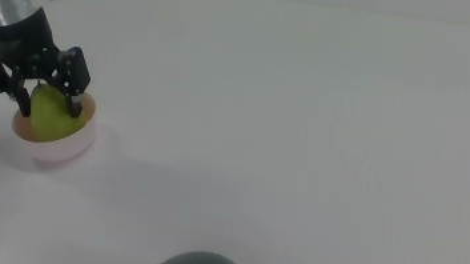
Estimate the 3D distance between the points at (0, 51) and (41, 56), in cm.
5.3
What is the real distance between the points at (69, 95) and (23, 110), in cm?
8.8
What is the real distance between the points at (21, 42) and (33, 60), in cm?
5.0
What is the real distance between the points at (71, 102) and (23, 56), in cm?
10.2
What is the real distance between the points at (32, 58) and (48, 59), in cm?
2.3
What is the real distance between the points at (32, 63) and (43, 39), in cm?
4.1
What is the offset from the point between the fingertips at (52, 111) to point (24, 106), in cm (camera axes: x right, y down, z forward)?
-3.8, -0.8, -0.2
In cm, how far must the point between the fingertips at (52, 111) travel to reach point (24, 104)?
4.0
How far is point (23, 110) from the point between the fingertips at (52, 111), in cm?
4.0
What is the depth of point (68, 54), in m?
1.049
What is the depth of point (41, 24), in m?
1.033
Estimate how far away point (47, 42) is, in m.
1.044
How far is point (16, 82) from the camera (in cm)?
108.5
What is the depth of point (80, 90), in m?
1.068
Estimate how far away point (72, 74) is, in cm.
105.4
